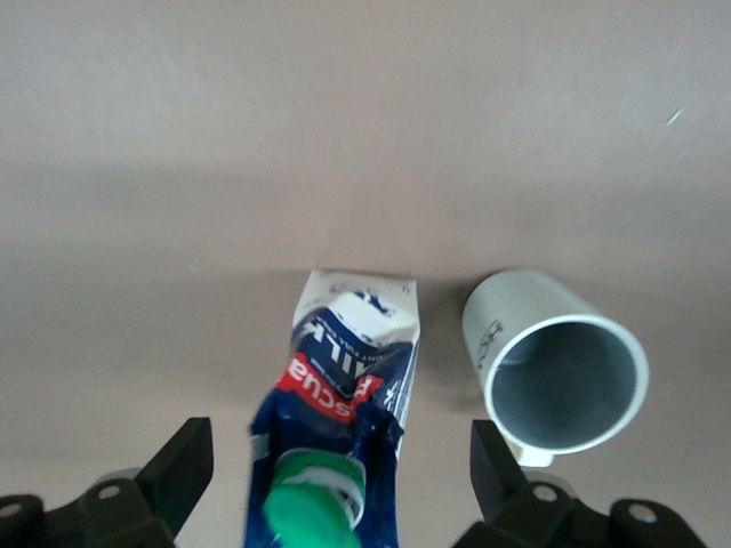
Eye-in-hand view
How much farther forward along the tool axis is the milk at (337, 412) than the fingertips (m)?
0.007 meters.
